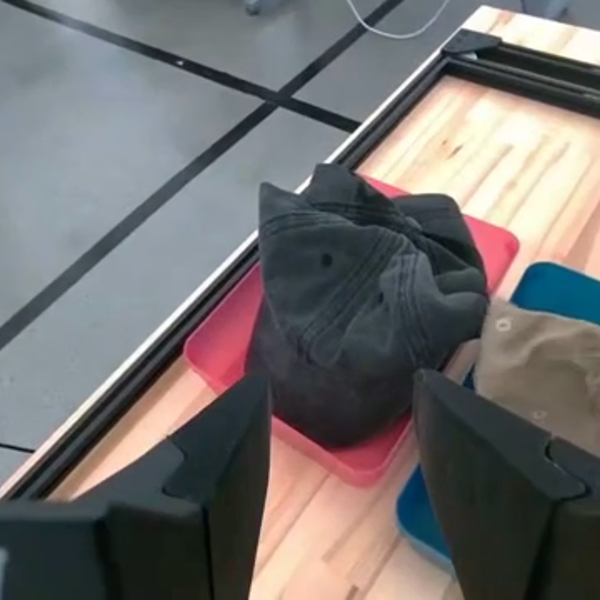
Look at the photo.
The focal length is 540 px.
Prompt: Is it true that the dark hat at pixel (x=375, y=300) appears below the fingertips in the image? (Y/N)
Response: N.

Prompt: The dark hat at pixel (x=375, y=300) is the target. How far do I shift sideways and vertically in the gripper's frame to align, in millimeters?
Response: The in-plane displacement from the gripper axis to the dark hat at pixel (x=375, y=300) amounts to 46 millimetres to the right and 75 millimetres down.

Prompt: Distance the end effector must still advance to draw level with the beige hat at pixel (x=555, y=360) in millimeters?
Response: Something like 200 millimetres.

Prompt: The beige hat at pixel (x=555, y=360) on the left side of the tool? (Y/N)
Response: N

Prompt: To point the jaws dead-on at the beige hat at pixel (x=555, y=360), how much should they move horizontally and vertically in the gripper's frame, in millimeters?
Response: You'd move 147 millimetres to the right and 88 millimetres down.

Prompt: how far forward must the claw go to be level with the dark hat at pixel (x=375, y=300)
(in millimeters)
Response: Approximately 272 millimetres.

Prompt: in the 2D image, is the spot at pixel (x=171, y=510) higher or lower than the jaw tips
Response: The spot at pixel (x=171, y=510) is lower in the 2D image.

